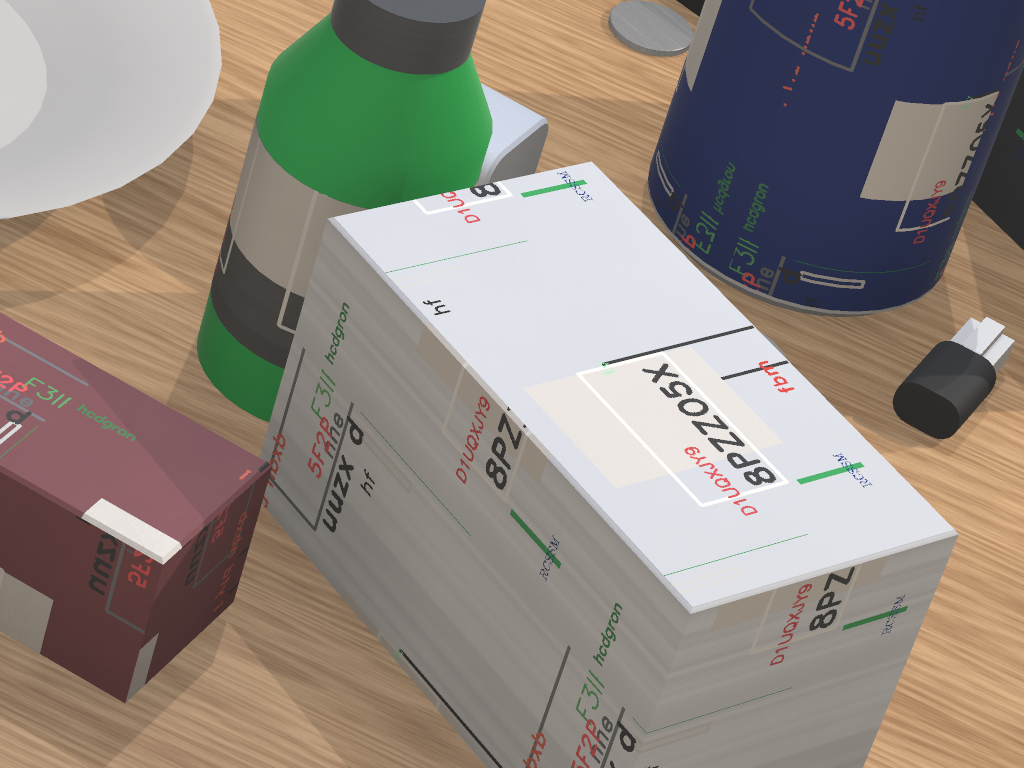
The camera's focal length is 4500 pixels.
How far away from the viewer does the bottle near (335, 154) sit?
36.2 inches.

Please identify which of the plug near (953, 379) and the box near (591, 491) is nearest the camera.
Looks like the box.

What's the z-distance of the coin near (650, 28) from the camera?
About 44.1 inches from the camera.

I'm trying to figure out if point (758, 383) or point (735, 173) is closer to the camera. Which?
Point (758, 383) is in front.

